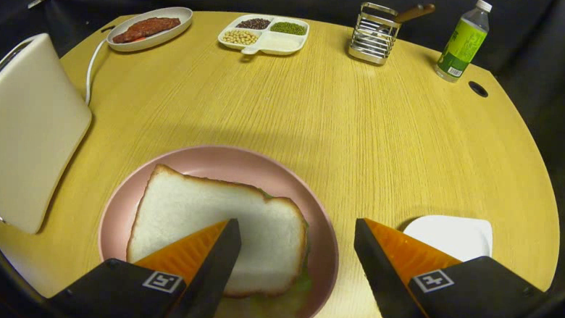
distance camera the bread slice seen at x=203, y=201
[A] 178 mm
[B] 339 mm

A

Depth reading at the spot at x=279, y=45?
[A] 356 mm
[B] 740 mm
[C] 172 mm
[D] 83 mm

A

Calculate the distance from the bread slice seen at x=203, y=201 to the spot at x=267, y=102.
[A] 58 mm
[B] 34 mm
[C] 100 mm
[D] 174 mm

D

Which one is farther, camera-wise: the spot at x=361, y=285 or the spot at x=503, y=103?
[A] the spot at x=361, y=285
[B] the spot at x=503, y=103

B

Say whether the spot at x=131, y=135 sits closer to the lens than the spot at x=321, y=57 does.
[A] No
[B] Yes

B

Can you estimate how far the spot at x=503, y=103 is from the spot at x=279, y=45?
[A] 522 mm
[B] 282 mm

A

